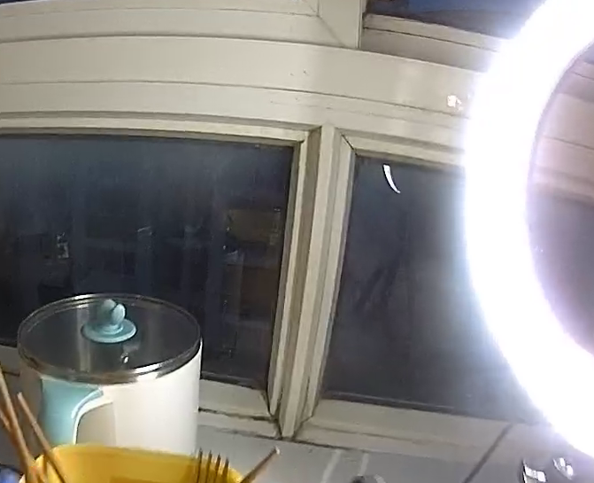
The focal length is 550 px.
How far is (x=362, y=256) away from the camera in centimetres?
59.1

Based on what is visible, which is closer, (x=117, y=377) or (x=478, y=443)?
(x=117, y=377)

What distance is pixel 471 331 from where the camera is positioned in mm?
616

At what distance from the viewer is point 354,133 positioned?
0.516 metres

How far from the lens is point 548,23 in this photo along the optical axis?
0.275m

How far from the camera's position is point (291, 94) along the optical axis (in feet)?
1.625

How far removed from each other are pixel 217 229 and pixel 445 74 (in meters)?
0.296

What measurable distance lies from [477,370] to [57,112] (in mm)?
558

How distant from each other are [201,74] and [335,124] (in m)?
0.133

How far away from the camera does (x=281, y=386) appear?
600mm

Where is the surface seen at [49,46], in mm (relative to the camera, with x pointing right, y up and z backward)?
(-236, 206, -484)

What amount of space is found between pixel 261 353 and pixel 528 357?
15.63 inches

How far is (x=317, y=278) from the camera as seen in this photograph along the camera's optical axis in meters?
0.548

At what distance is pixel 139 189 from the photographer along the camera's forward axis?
58.8 cm

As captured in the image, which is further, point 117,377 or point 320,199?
point 320,199

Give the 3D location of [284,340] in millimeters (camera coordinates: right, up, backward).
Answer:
(-13, -107, -586)

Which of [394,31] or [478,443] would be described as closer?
[394,31]

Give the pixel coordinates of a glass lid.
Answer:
(113, 370)
